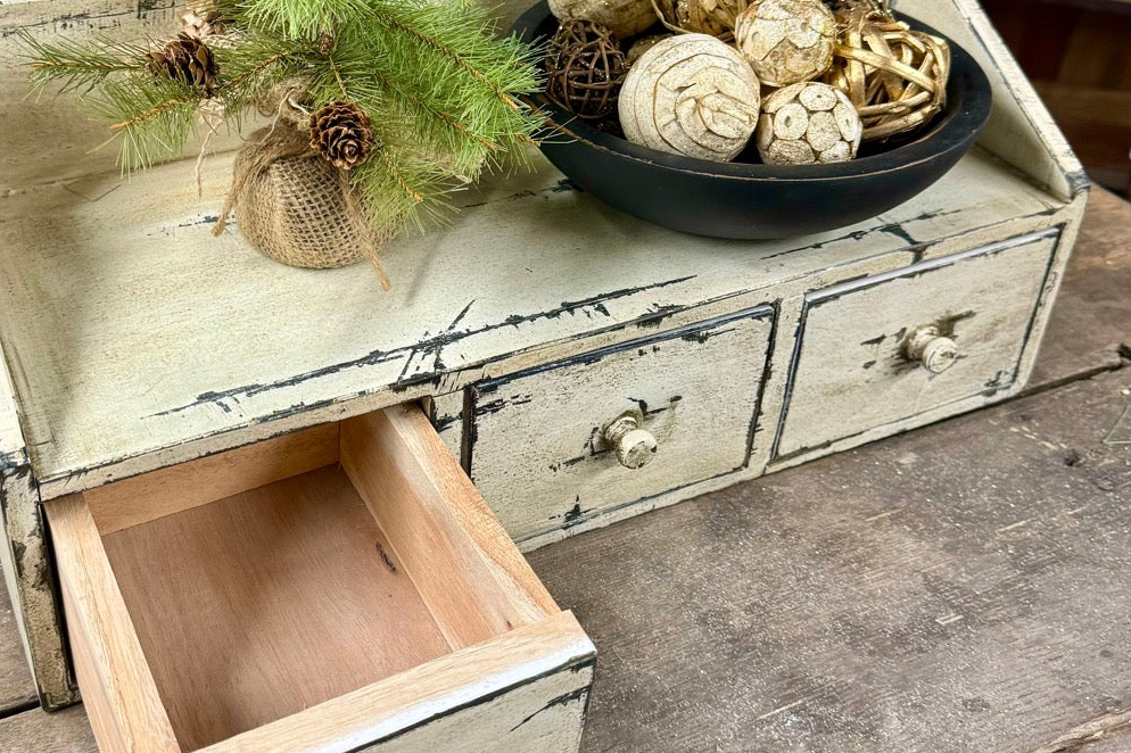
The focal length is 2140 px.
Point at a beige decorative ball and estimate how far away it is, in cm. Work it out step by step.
Position in the image: (691, 99)
Opposite edges: (620, 92), (760, 105)
Size in pixels = sqrt((760 - 620)^2 + (105 - 92)^2) = 141 px
True size: about 7.9 cm
Distance = focal length * true size / size in pixels = 2140 * 7.9 / 141 = 119.9 cm
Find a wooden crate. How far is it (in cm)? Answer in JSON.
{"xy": [463, 340], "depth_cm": 119.5}
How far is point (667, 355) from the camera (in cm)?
123.0
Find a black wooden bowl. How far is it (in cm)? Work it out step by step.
Position in the image: (754, 182)
Opposite edges: (562, 168), (968, 147)
Size in pixels = sqrt((968 - 562)^2 + (168 - 147)^2) = 407 px
True size: about 23.3 cm
Distance = focal length * true size / size in pixels = 2140 * 23.3 / 407 = 122.5 cm
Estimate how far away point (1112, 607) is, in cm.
122.2
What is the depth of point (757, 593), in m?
1.22
